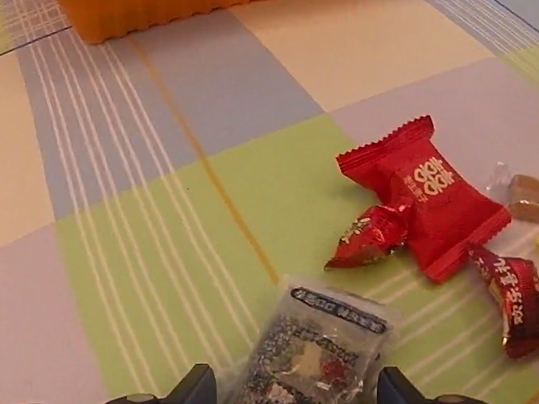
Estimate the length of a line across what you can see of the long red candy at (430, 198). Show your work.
Real size: about 6.1 cm
Opposite edges: (382, 138), (469, 246)
Size in the image = sqrt((469 - 382)^2 + (246 - 138)^2) = 139 px
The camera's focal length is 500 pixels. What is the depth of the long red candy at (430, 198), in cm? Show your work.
Distance from the camera = focal length * real size / size in the image = 500 * 6.1 / 139 = 21.9 cm
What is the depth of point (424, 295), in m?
0.201
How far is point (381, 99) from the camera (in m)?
0.272
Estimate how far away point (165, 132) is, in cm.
24.7
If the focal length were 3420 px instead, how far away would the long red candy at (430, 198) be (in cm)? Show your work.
Distance from the camera = focal length * real size / size in the image = 3420 * 6.1 / 139 = 150.1 cm
